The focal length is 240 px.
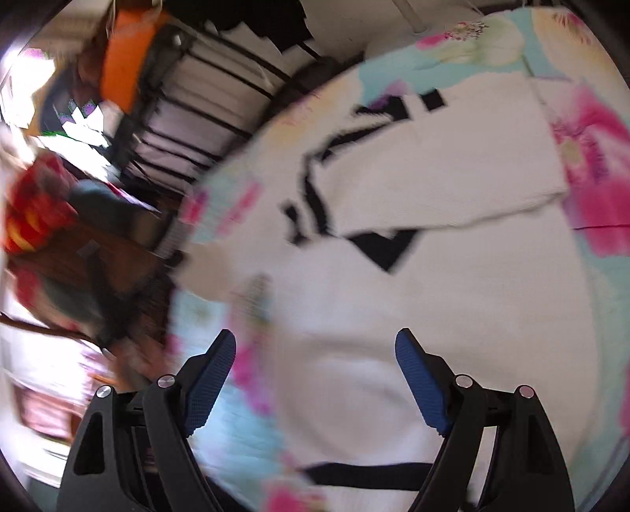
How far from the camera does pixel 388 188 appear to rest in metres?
0.242

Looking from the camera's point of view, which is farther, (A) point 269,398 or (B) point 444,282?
(A) point 269,398

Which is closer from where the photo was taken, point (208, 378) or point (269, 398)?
point (208, 378)

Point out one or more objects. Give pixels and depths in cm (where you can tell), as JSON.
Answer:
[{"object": "folded white sock", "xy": [433, 166], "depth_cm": 20.8}, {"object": "flowered cloth", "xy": [591, 189]}, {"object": "dark rack", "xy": [189, 110]}]

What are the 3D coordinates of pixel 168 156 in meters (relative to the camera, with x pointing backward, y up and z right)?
(-0.915, 0.532, -0.705)

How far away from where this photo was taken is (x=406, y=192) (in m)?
0.227

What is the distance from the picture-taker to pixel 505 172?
0.502ft

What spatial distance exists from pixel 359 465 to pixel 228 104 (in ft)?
3.853

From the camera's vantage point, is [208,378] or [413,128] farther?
[413,128]

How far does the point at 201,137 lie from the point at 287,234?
106.8 cm

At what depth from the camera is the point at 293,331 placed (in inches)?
11.39

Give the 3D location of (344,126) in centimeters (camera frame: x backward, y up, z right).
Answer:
(-27.2, 18.1, 3.6)

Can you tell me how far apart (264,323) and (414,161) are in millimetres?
289

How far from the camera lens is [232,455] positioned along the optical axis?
33.0cm

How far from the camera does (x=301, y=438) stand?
0.241 metres

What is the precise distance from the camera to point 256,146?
46.4 cm

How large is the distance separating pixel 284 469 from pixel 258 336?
0.204 meters

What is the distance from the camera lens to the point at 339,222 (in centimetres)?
27.8
